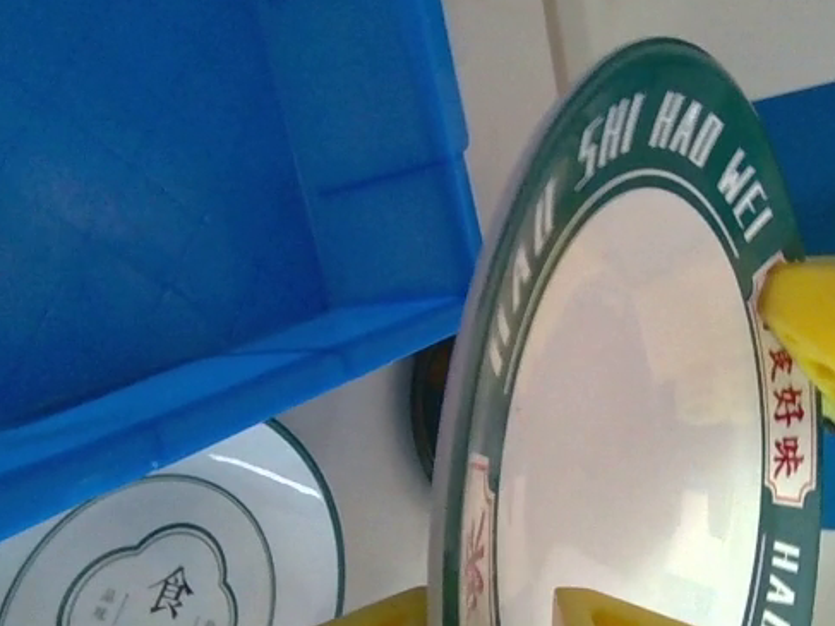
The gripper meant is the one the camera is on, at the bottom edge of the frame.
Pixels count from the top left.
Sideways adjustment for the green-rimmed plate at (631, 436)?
The lateral move that lines the hand up with the green-rimmed plate at (631, 436) is 29 millimetres to the right.

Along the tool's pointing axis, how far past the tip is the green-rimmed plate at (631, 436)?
For the fingertips to be even with the green-rimmed plate at (631, 436), the arm must advance 58 millimetres.

